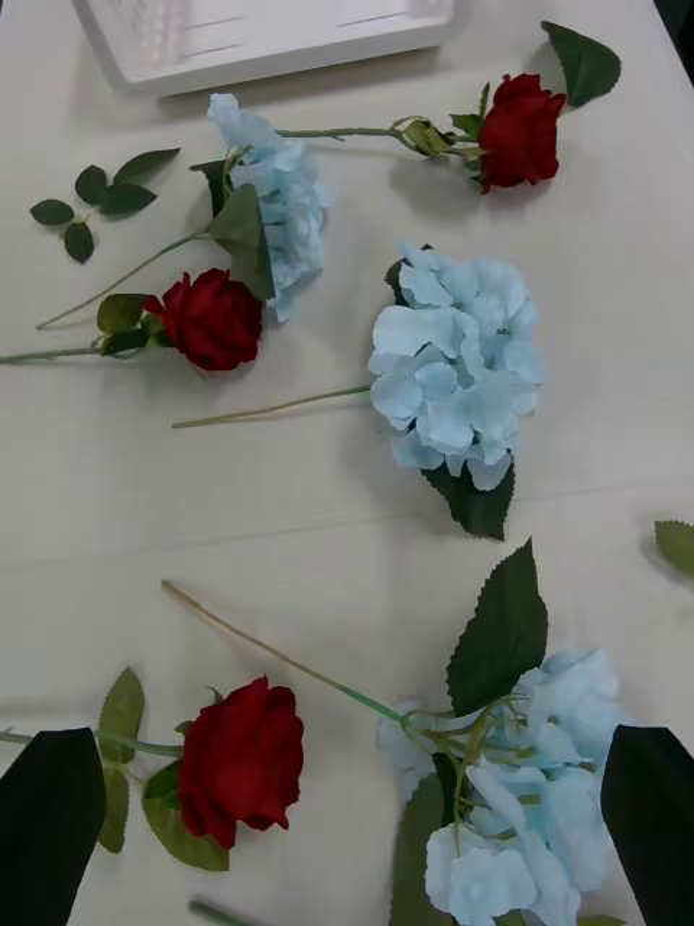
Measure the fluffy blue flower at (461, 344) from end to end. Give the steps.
Real size ≈ 13.7 cm
Endpoints: (424, 467), (487, 258)
Size in the image = √((487 − 424)² + (467 − 258)²) = 218 px
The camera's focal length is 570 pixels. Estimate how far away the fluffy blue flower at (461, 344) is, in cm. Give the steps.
Depth = focal length × real size ÷ size in the image = 570 × 13.7 ÷ 218 = 35.8 cm
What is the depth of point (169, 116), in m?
0.60
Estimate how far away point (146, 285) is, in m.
0.52
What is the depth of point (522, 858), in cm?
23.9
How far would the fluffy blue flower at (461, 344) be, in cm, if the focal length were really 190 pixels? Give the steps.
Depth = focal length × real size ÷ size in the image = 190 × 13.7 ÷ 218 = 11.9 cm
